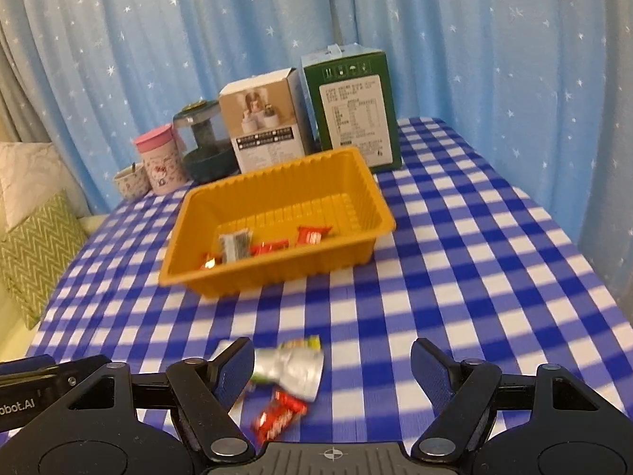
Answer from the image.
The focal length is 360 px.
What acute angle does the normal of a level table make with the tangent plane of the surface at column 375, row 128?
2°
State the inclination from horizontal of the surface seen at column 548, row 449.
31°
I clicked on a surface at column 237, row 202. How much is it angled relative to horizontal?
79°
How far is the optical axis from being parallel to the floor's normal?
55°
